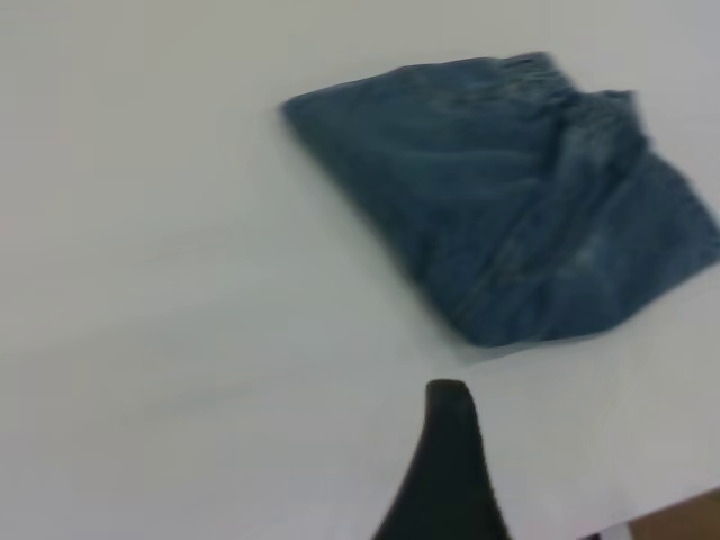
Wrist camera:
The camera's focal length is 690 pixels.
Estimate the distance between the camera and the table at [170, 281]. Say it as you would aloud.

forty-nine centimetres

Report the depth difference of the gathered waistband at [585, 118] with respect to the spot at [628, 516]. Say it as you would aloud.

twelve centimetres

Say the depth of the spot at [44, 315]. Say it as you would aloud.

forty-seven centimetres

